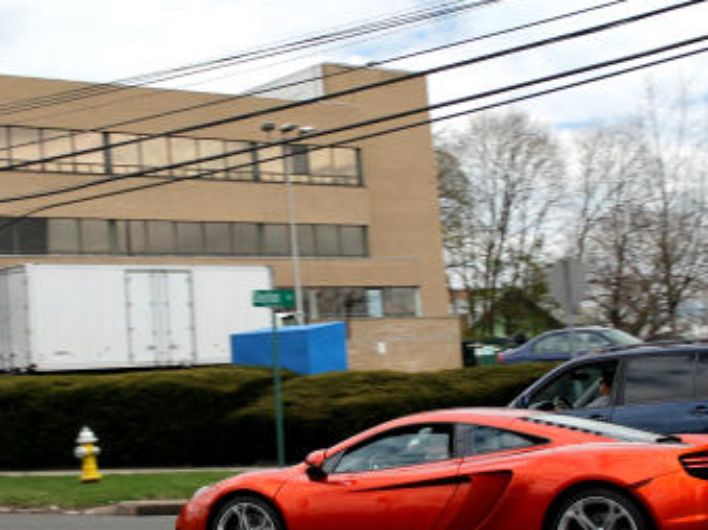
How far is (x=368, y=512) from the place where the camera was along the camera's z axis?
28.2 feet

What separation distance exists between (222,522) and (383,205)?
54395 millimetres

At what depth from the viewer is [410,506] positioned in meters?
8.43

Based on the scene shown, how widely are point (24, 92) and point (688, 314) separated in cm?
2930

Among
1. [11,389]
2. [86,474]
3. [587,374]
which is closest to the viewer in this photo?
[587,374]

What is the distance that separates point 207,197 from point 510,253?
58.1ft

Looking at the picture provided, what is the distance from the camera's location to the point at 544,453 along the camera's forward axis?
8093 mm

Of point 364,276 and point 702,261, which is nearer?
point 702,261

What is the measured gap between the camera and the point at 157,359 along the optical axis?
32.5 m

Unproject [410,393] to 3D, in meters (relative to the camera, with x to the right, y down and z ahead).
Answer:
(0.97, 2.21, 20.50)

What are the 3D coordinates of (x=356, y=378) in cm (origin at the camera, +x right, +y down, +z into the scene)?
(4, 208, 2179)

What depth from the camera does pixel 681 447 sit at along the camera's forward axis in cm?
785

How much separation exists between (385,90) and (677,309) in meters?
29.4

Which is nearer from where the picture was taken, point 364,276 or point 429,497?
point 429,497

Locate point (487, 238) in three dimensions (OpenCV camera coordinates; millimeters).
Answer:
(7371, -1435, 65748)

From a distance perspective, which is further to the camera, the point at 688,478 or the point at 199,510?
the point at 199,510

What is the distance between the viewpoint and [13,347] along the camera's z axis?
98.1ft

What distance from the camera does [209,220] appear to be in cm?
5610

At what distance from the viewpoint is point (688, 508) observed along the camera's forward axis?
7.55m

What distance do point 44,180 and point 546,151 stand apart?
1013 inches

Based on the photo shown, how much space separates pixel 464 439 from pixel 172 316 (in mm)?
25259

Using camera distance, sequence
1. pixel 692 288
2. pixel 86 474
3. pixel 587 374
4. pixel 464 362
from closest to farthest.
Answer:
1. pixel 587 374
2. pixel 86 474
3. pixel 692 288
4. pixel 464 362

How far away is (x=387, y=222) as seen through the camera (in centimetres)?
6339
